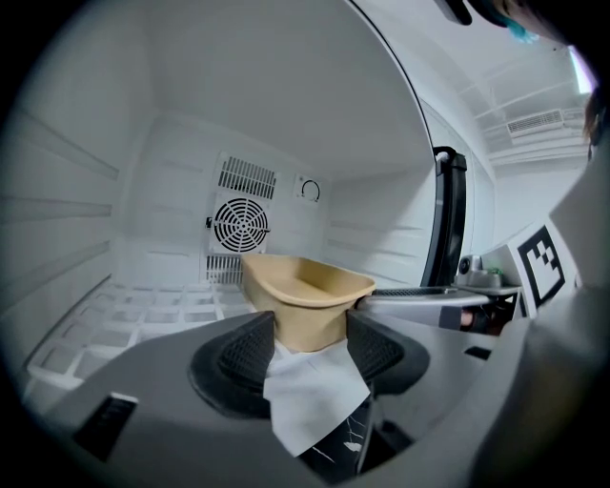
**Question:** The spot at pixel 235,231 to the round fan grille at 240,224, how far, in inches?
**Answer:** 0.5

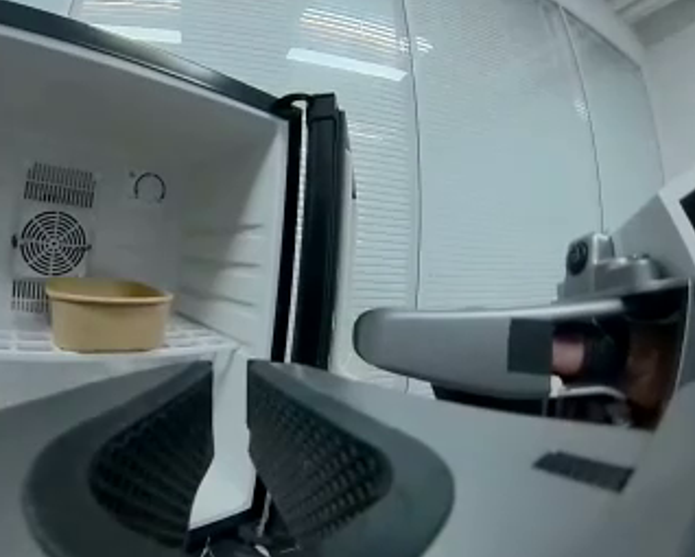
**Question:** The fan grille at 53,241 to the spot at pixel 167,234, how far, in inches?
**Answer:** 6.3

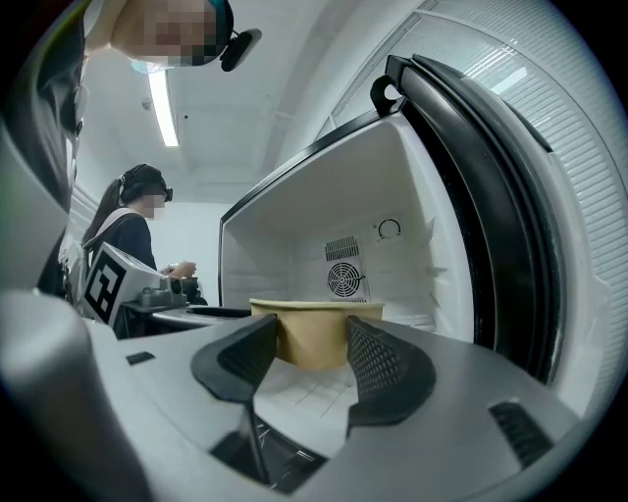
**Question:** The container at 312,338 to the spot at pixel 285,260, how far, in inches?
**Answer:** 13.7

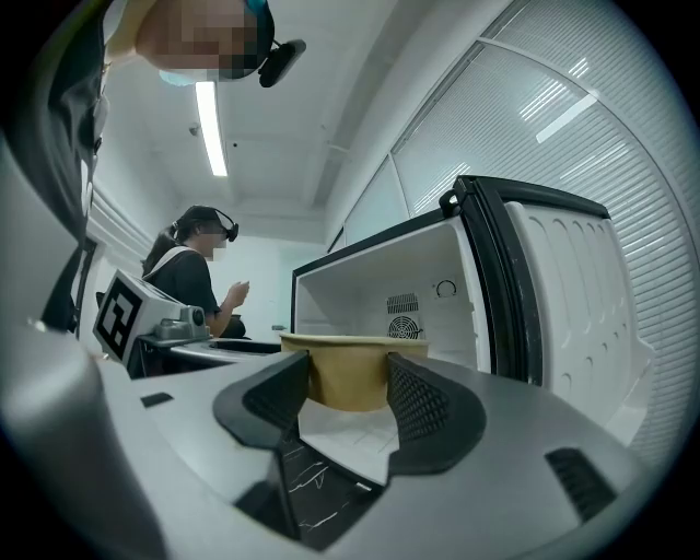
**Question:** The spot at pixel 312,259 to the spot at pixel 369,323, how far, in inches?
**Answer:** 99.5

